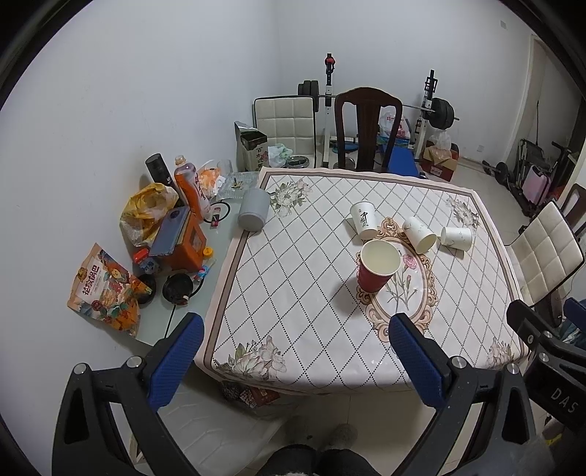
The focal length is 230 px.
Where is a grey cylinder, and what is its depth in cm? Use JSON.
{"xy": [255, 205], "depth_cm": 59.8}
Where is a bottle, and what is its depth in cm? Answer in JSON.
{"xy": [186, 172], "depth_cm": 55.0}
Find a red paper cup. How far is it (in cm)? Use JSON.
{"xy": [379, 256], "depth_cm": 44.3}
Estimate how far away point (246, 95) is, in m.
1.145
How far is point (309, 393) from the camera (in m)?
0.434
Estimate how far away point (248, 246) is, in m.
0.607
